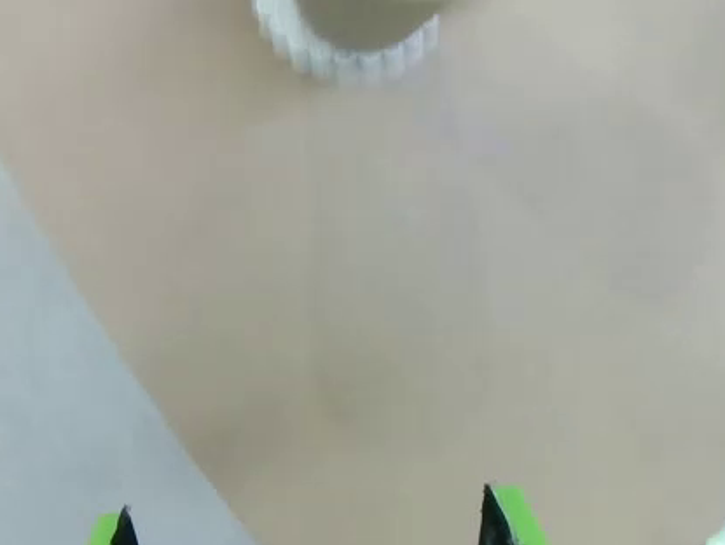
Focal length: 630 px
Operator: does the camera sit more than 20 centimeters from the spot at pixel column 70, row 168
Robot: yep
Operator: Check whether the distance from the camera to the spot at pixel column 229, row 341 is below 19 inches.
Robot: yep
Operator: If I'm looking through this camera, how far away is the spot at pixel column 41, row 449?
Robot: 68.7 centimeters
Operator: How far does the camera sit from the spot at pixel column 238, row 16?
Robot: 28.9 centimeters
